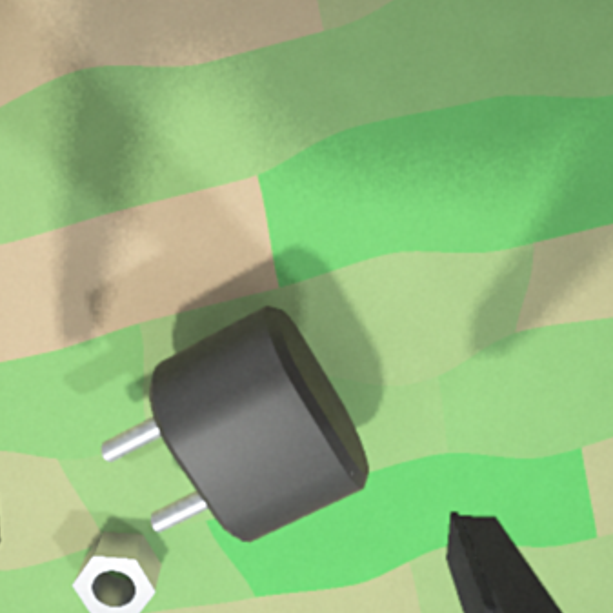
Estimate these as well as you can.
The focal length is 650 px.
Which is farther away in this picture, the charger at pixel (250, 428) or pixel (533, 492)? pixel (533, 492)
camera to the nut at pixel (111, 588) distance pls 15.9 cm
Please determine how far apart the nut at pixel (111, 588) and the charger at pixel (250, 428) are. 6.8 cm
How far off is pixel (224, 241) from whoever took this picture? 13.3 cm
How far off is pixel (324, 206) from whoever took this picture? 13.1 cm
